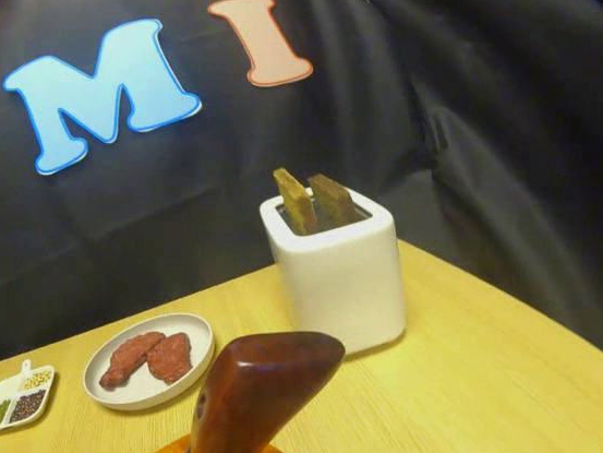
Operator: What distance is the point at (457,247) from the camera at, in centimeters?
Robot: 84.8cm
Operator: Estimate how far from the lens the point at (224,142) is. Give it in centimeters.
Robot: 71.2cm
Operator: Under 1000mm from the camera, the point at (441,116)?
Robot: Yes
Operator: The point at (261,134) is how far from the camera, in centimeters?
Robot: 74.2cm
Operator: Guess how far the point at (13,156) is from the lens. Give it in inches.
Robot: 20.7in
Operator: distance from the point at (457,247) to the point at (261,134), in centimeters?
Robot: 56.9cm
